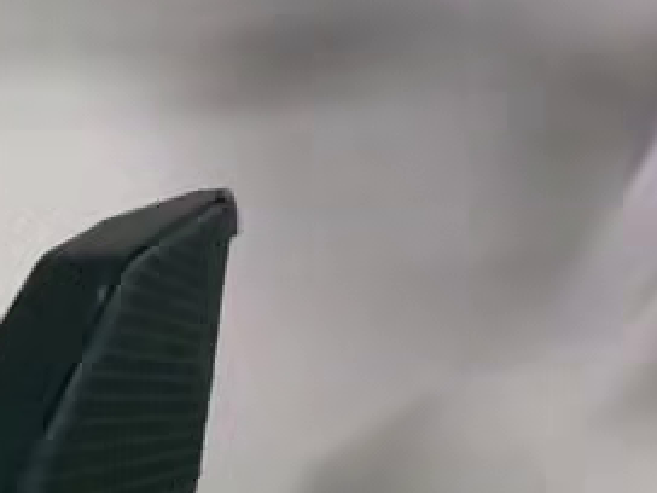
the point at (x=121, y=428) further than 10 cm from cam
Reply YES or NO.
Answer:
NO
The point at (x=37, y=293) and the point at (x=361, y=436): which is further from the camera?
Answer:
the point at (x=361, y=436)
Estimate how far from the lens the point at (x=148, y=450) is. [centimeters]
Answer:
7.8 cm
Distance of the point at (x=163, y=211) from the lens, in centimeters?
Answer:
9.5 cm
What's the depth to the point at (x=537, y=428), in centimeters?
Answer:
13.7 cm
